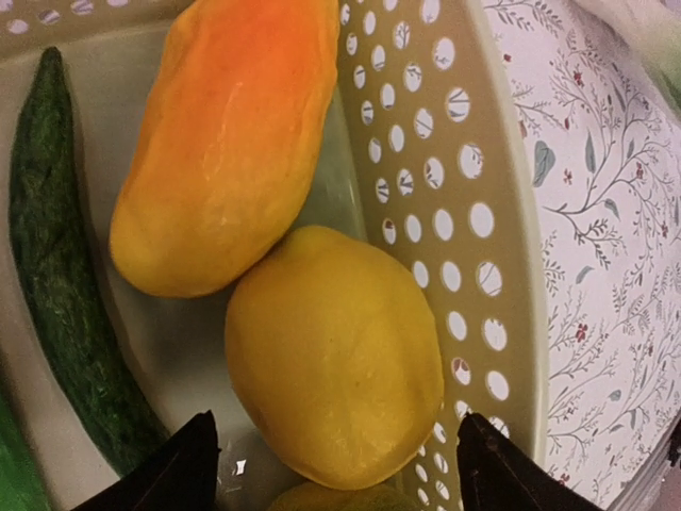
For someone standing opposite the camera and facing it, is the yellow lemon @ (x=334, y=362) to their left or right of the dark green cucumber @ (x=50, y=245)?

left

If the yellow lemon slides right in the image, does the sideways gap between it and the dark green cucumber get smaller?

no

